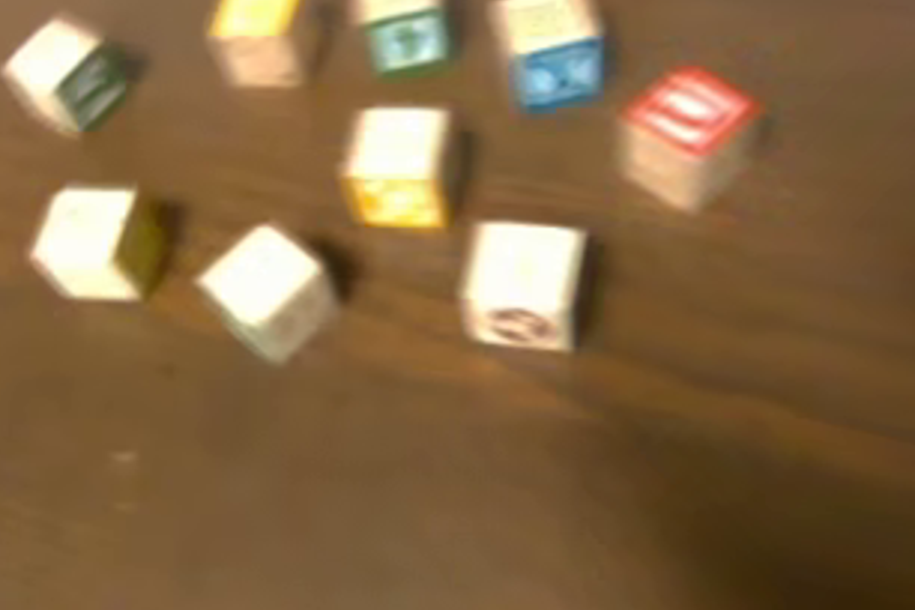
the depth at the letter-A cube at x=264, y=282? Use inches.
12.5

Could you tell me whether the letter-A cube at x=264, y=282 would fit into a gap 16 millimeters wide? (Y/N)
N.

